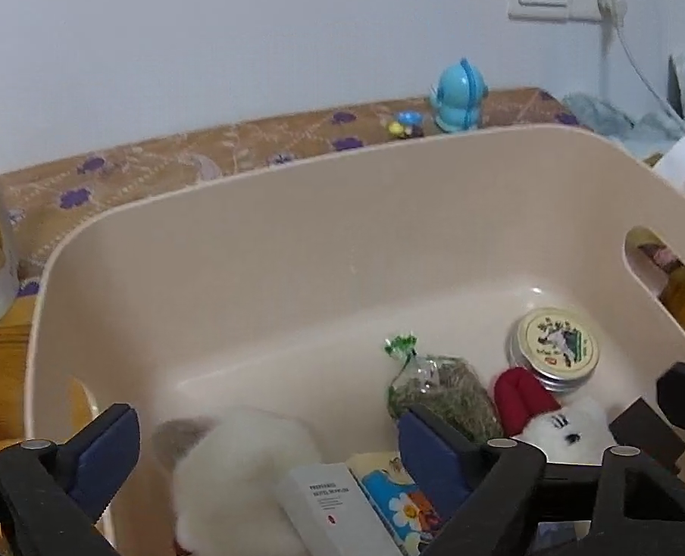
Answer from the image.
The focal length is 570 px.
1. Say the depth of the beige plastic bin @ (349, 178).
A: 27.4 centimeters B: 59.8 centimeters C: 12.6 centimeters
A
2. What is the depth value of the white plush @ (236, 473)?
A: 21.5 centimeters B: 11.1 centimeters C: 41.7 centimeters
A
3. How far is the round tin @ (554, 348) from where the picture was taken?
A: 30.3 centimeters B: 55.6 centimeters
A
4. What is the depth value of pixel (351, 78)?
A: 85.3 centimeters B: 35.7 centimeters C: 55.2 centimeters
C
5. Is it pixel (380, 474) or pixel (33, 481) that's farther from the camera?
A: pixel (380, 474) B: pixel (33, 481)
A
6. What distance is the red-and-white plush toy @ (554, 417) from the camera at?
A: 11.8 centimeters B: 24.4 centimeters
B
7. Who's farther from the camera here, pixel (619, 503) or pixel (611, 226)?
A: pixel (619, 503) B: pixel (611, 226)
B
